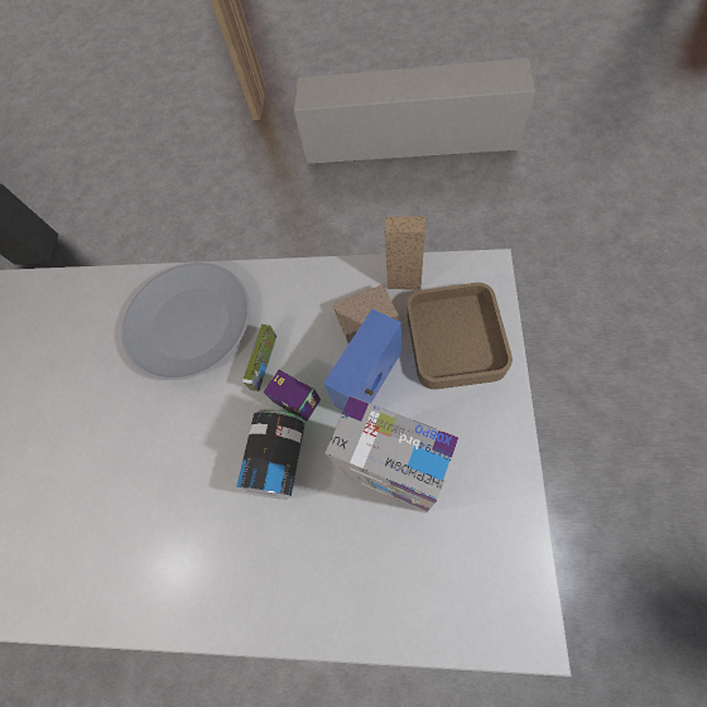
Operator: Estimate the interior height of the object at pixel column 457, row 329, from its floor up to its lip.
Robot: Approximately 0.029 m.
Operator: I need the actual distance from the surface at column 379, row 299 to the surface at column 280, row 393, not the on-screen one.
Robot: Approximately 0.213 m.
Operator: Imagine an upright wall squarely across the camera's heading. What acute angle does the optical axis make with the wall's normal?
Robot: Approximately 66°.
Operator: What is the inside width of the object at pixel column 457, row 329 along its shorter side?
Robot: Approximately 0.124 m.
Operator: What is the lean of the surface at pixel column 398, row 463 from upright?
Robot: Approximately 90°.
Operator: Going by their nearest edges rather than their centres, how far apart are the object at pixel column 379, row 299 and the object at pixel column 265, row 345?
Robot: Approximately 0.104 m.
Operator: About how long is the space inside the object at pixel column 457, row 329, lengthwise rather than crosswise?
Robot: Approximately 0.142 m.
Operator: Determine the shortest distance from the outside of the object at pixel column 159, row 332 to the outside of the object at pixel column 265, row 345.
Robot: Approximately 0.031 m.
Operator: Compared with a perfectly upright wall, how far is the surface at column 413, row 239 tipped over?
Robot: Approximately 0°.
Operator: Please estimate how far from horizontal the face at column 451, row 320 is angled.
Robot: Approximately 0°.
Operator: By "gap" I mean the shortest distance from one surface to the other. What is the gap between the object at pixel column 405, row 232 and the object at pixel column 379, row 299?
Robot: Approximately 0.011 m.
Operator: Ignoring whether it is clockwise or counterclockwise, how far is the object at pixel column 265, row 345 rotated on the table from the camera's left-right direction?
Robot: Approximately 77°.
